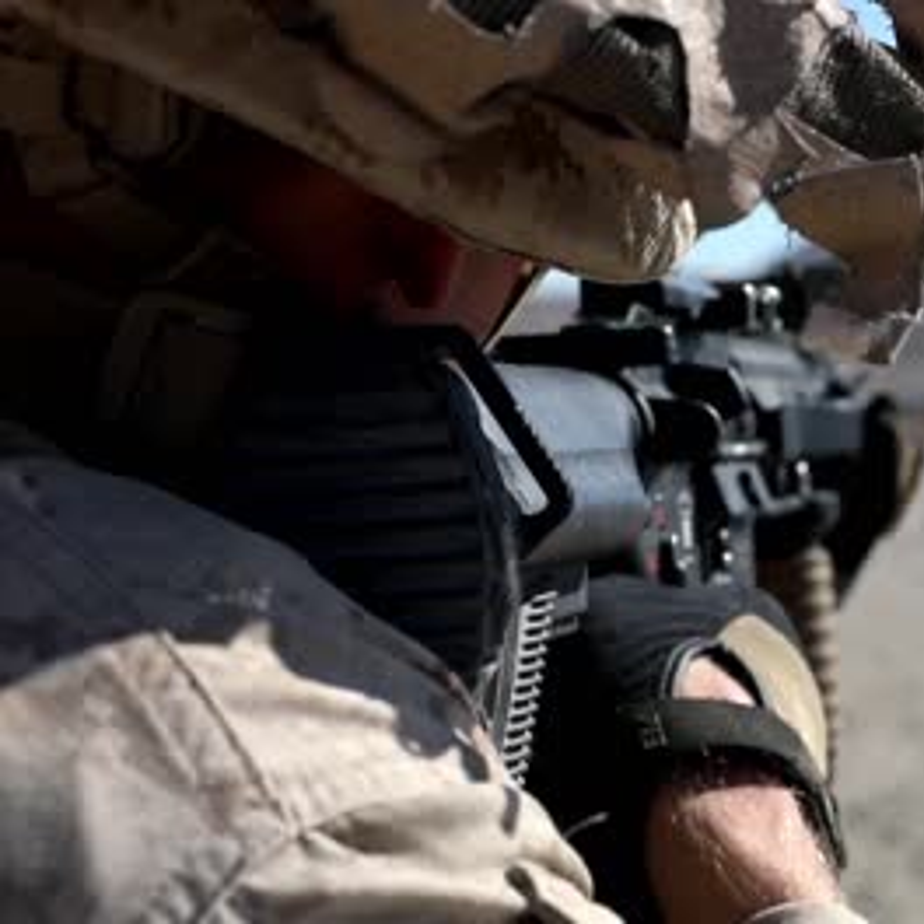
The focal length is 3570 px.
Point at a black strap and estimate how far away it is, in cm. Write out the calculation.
Position in the image: (736, 740)
Edge pixels: (624, 708), (834, 799)
Apparent size = sqrt((834 - 624)^2 + (799 - 708)^2) = 229 px
Real size: about 8.5 cm
Depth = focal length * real size / apparent size = 3570 * 8.5 / 229 = 132.5 cm
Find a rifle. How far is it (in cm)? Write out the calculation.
Position in the image: (568, 474)
Edge pixels: (211, 488), (904, 453)
Apparent size = sqrt((904 - 211)^2 + (488 - 453)^2) = 694 px
Real size: about 26.4 cm
Depth = focal length * real size / apparent size = 3570 * 26.4 / 694 = 135.8 cm
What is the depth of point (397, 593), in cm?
118.7
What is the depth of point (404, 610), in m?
1.19
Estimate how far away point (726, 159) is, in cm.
119.8
